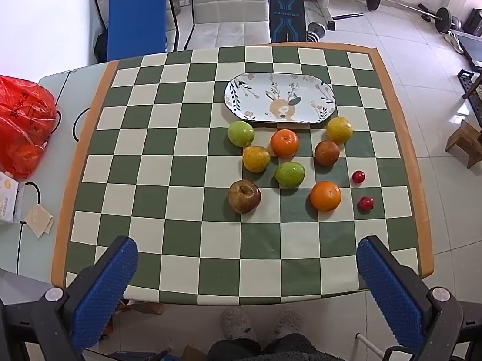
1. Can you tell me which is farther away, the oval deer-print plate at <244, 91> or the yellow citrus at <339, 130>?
The oval deer-print plate
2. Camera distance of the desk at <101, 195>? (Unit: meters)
Approx. 0.555 meters
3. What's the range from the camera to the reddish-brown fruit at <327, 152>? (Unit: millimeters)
Approx. 545 millimeters
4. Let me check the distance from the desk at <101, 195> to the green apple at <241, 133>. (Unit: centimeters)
Approx. 35.7 centimeters
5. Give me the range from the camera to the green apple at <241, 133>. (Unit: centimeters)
Approx. 57.2 centimeters
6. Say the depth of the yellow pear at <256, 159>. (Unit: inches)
Approx. 21.3 inches
